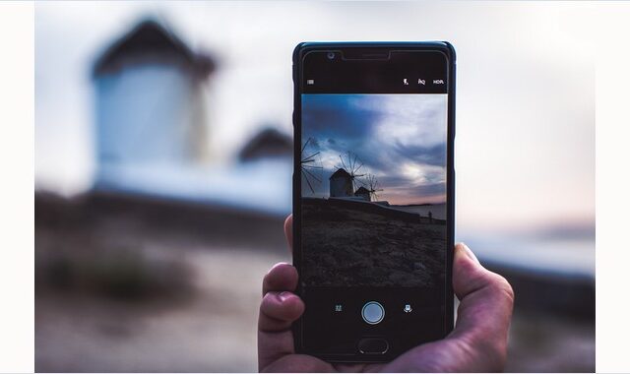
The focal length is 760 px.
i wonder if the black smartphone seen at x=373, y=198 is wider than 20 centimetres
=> No.
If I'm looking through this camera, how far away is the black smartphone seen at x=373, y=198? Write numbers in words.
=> Thirty-six centimetres.
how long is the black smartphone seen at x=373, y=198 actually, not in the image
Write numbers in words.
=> Fifteen centimetres.
